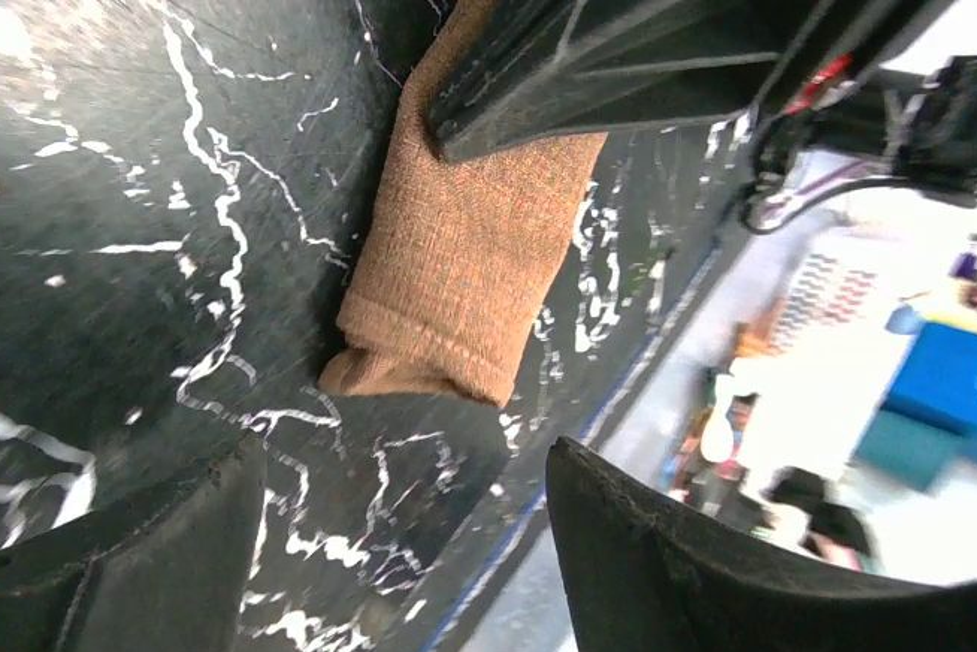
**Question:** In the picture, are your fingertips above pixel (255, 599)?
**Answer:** Yes.

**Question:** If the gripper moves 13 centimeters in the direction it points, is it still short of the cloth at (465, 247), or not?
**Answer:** No

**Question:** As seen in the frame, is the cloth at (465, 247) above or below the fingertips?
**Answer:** In the frame, the cloth at (465, 247) is above the fingertips.

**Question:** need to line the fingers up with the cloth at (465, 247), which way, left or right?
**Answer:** Measured against the claw, the cloth at (465, 247) lies right.

